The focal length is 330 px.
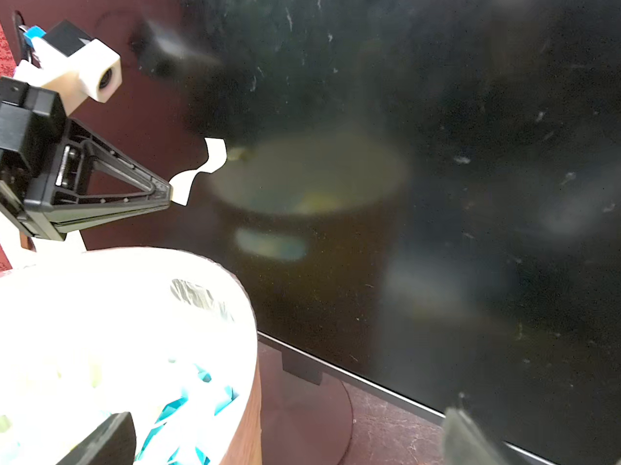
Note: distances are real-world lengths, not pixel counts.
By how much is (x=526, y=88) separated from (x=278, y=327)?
0.271 m

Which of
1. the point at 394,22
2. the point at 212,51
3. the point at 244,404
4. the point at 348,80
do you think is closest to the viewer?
the point at 244,404

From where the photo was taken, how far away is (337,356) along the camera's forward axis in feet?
1.048

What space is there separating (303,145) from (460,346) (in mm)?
182

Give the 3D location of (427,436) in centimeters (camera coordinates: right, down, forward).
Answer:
(15.7, 25.9, 45.1)

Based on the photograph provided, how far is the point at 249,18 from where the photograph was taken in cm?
21.8

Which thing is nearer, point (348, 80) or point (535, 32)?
point (535, 32)

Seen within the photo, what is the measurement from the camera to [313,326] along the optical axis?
0.317 meters

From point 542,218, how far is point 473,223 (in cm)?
3.3

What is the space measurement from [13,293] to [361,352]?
1.013ft

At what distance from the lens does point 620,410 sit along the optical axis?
0.728 feet

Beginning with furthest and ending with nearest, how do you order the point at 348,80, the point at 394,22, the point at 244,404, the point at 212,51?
1. the point at 212,51
2. the point at 348,80
3. the point at 394,22
4. the point at 244,404

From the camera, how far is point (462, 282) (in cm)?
23.1

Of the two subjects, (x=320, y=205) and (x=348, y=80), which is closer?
(x=348, y=80)

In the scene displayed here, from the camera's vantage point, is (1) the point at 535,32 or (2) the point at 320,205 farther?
(2) the point at 320,205

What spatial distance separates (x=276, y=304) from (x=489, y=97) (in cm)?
23.5

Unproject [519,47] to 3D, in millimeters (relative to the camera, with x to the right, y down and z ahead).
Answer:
(98, -82, 168)

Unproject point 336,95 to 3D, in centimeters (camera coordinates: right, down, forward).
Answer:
(1.5, -8.1, 21.4)

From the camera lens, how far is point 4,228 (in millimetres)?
561

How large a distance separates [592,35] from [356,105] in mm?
109

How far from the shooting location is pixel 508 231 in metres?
0.204

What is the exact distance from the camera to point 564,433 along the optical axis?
24.7 centimetres

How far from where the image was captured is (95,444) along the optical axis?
0.073m
